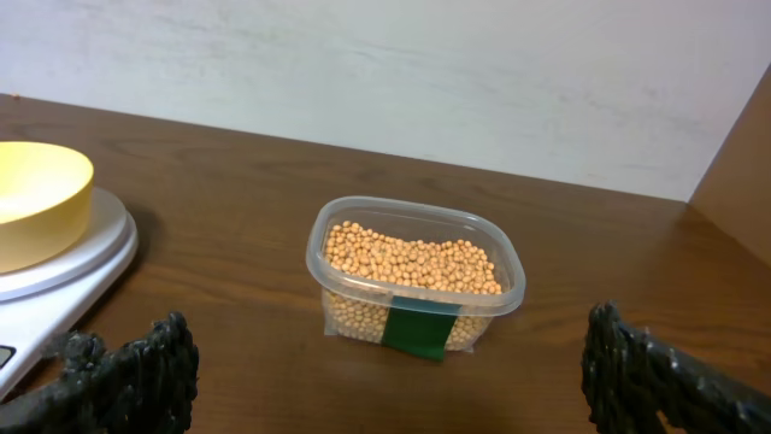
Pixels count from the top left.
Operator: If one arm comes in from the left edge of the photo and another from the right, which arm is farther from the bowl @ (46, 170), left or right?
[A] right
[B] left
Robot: A
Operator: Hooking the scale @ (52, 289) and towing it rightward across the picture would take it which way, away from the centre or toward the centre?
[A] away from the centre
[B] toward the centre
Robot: B
